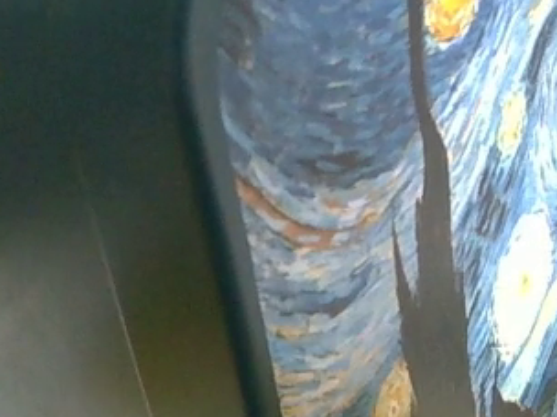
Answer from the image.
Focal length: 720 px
Is point (77, 399) more than 0.045 m from where the picture was taken? Answer: yes
Quick one: depth of point (110, 383)? Answer: about 0.078 m
checking depth order, point (176, 167) or point (8, 297) nearer the camera? Answer: point (176, 167)
Point (349, 255): more than 0.096 m from the lens or not? Answer: no
